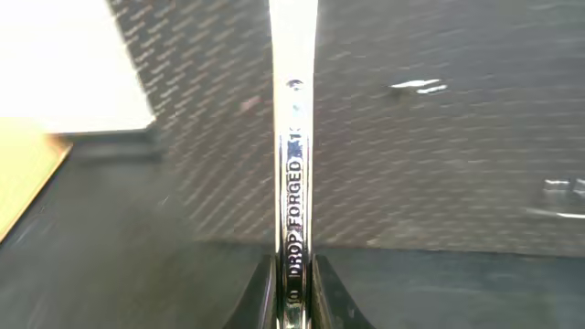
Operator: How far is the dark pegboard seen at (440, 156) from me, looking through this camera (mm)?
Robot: Approx. 305 millimetres.
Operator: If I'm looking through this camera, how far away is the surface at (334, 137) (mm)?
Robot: Approx. 313 millimetres.
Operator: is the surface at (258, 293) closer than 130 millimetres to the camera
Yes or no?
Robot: Yes.
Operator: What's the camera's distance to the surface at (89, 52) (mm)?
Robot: Approx. 491 millimetres.
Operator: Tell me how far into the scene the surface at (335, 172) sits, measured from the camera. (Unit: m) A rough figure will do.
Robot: Approx. 0.34 metres.
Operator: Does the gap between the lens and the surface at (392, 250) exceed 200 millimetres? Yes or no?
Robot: Yes.
